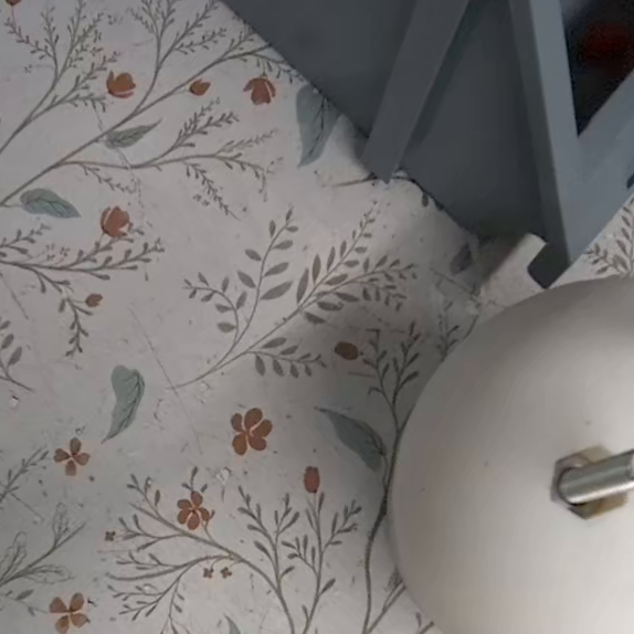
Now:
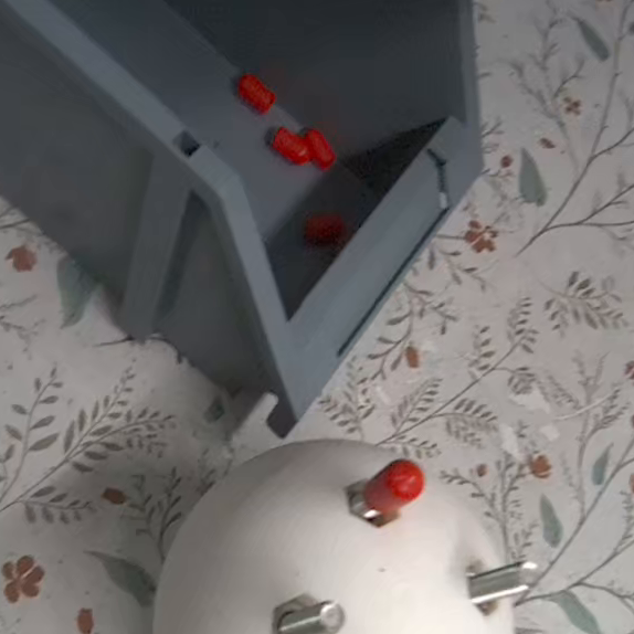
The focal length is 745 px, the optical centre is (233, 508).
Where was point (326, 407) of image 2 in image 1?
[594, 258]
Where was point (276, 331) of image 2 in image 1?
[563, 149]
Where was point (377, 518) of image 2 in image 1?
out of view
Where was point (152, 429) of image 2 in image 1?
[391, 279]
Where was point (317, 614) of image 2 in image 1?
[624, 464]
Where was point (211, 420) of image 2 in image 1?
[457, 271]
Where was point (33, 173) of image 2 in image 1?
out of view
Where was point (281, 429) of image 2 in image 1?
[544, 277]
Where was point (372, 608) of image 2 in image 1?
out of view
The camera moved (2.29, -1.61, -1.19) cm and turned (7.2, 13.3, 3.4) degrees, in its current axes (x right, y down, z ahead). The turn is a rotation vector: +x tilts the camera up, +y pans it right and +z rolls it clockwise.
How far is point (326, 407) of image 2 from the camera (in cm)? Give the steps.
Same point in image 1: (594, 258)
Lens distortion: small, but non-square pixels can throw off triangulation
Estimated depth: about 34.3 cm
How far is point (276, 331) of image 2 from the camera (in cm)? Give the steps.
Same point in image 1: (563, 149)
Lens distortion: small, but non-square pixels can throw off triangulation
Estimated depth: about 25.9 cm
